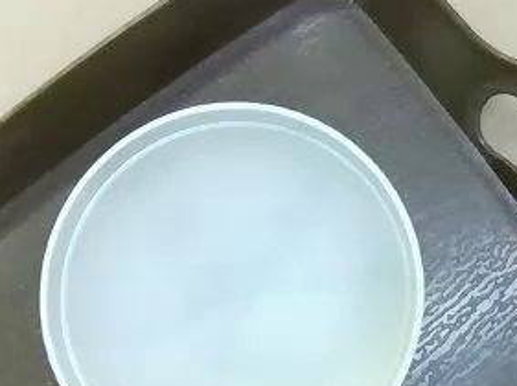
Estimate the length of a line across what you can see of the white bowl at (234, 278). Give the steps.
True span ≈ 11.3 cm
Opposite edges: (41, 295), (422, 295)
Span in pixels = 422 - 41 = 381 px
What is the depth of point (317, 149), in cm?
19.7
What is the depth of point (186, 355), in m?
0.235
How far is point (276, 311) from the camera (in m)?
0.234
